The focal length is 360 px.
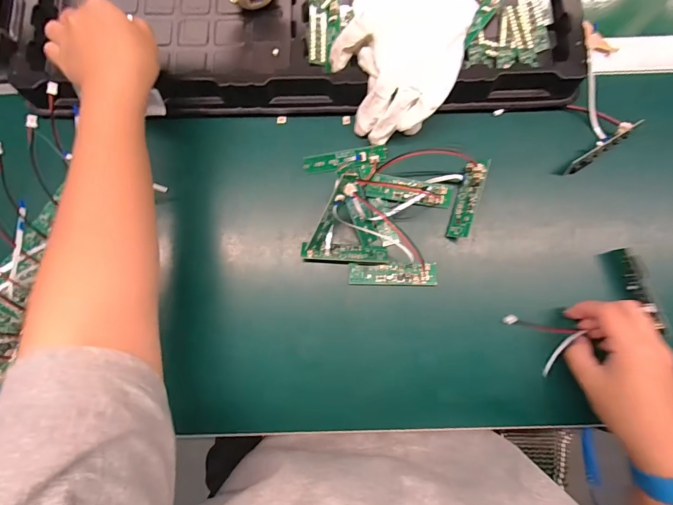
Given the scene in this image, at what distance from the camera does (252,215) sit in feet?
1.183

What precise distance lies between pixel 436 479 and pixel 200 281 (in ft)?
0.862

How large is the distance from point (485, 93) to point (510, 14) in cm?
9.7

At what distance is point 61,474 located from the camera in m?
0.164

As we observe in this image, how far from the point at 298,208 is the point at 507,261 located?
21.2 cm

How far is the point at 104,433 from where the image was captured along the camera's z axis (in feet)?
0.594

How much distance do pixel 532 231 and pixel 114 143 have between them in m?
0.372

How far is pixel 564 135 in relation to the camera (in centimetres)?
36.9

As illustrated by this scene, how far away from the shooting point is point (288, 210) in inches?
14.22

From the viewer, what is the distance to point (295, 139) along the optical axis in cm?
37.4

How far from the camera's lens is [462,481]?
26.2cm

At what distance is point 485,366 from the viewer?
0.329 meters

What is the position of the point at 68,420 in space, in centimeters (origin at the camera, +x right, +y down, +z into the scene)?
(-13.6, 8.5, 18.2)

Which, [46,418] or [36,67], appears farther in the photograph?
[36,67]

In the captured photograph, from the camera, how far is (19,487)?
0.497 ft

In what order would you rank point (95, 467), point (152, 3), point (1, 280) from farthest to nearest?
point (152, 3), point (1, 280), point (95, 467)

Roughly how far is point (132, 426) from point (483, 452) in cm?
26.2

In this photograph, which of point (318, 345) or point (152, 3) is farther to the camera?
point (152, 3)

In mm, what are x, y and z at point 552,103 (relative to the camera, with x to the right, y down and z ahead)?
(220, -152, 366)

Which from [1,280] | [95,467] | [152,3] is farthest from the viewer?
[152,3]

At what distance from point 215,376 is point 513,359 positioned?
0.273 metres

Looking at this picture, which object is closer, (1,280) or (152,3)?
(1,280)

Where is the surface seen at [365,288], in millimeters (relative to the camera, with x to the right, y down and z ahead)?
(27, 34, 341)
